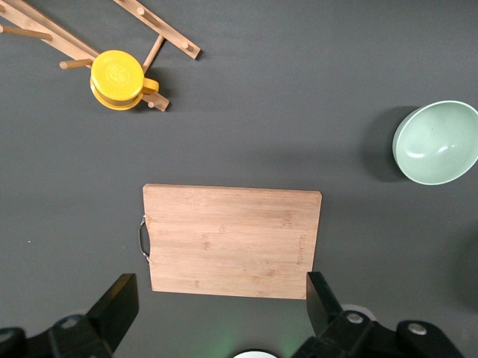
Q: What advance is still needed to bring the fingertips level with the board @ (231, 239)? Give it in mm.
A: It's 393 millimetres.
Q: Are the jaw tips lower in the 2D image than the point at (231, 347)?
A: No.
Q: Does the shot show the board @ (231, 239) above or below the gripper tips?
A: The board @ (231, 239) appears above the gripper tips in the shot.
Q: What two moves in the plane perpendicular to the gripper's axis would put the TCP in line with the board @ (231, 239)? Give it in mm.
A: Move 10 millimetres left and 83 millimetres down.
